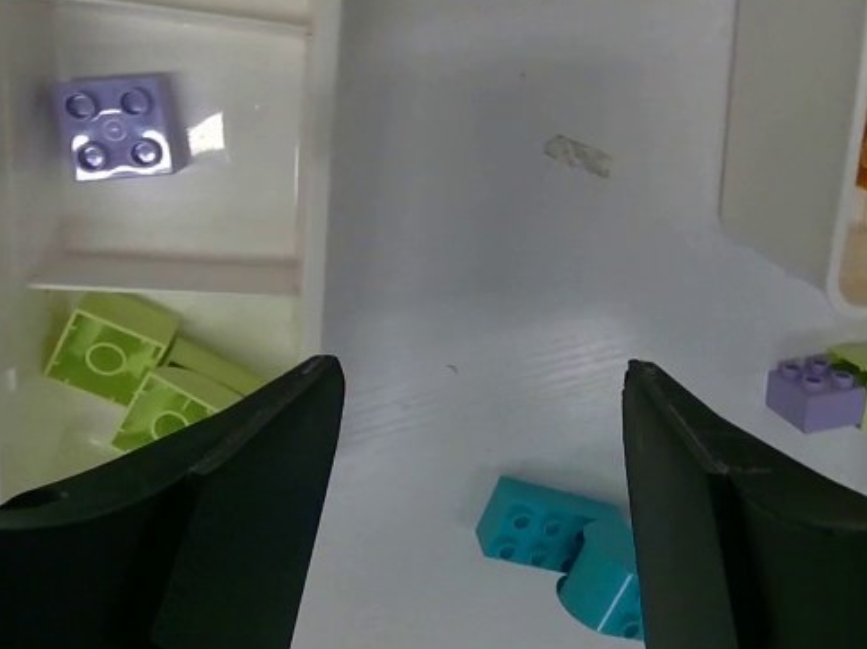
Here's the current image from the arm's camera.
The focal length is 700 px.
The purple brick at (122,127) is to the right of the end effector, true?
Answer: nope
Robot self-check: advance 20 centimetres in gripper direction; still short of the purple brick at (122,127)?
Answer: nope
